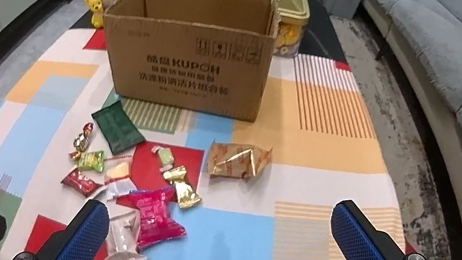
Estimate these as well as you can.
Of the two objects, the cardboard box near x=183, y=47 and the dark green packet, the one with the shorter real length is the dark green packet.
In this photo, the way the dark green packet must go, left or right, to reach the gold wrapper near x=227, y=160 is right.
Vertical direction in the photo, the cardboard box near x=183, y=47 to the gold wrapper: down.
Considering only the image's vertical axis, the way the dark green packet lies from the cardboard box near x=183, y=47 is down.
